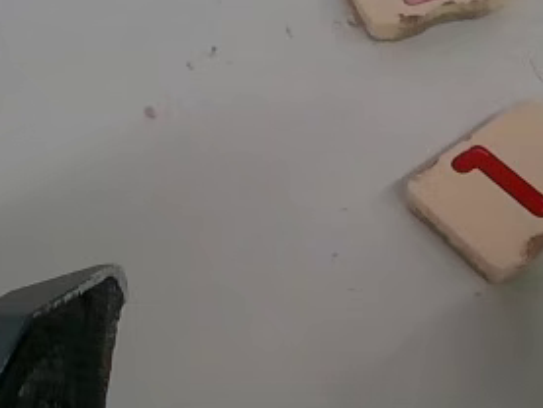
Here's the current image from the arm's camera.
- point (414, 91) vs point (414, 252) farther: point (414, 91)
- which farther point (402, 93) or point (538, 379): point (402, 93)
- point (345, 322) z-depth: 132 mm
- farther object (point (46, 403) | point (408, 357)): point (408, 357)
